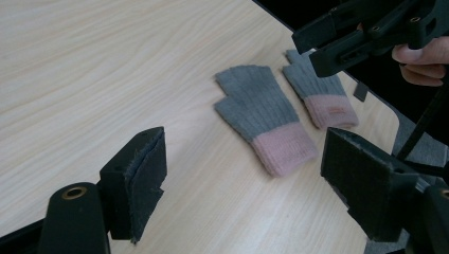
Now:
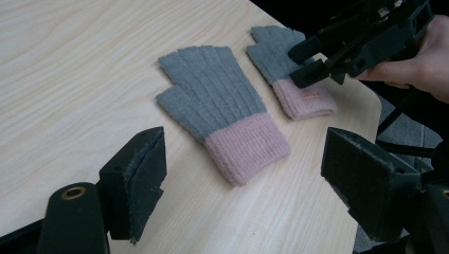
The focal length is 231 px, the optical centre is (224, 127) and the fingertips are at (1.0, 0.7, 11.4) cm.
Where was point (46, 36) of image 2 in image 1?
[134, 54]
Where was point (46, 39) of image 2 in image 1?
[134, 56]
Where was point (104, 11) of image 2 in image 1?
[173, 34]
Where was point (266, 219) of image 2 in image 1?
[297, 206]
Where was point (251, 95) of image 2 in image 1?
[287, 107]
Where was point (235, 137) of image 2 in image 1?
[275, 140]
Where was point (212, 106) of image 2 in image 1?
[257, 114]
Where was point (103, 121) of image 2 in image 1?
[176, 120]
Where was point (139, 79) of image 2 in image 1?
[201, 90]
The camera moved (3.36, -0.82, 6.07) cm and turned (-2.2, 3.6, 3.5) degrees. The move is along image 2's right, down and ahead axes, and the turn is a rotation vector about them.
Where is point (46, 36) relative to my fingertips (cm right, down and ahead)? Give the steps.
In image 1: (134, 54)
Lens distortion: small
Corrected for the turn = (134, 54) rotated by (2.2, -3.6, -3.5) degrees = (111, 48)
Parallax in x = 111 - 46 = 65 px
Pixels from centre = 111 - 224 = -113 px
Depth = (focal length * move right - pixels from centre * move ahead) / parallax = (231 * 3.36 - (-113) * 6.07) / 65 = (776.16 - (-685.91)) / 65 = 1462.07 / 65 = 22.5 cm
Right of the camera ~ -17.6 cm
Down from the camera ~ -8.9 cm
From the fingertips = (right, down, depth) - fingertips = (-17.6, -8.9, 22.5) - (1.0, 0.7, 11.4) = (-18.6, -9.6, 11.1) cm
Between the fingers? no
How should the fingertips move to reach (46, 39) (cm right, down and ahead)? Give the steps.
In image 1: (134, 56)
Lens distortion: small
Corrected for the turn = (134, 56) rotated by (2.2, -3.6, -3.5) degrees = (111, 50)
Parallax in x = 111 - 46 = 65 px
Pixels from centre = 111 - 224 = -113 px
Depth = (focal length * move right - pixels from centre * move ahead) / parallax = (231 * 3.36 - (-113) * 6.07) / 65 = (776.16 - (-685.91)) / 65 = 1462.07 / 65 = 22.5 cm
Right of the camera ~ -17.6 cm
Down from the camera ~ -8.6 cm
From the fingertips = (right, down, depth) - fingertips = (-17.6, -8.6, 22.5) - (1.0, 0.7, 11.4) = (-18.6, -9.3, 11.1) cm
Between the fingers? no
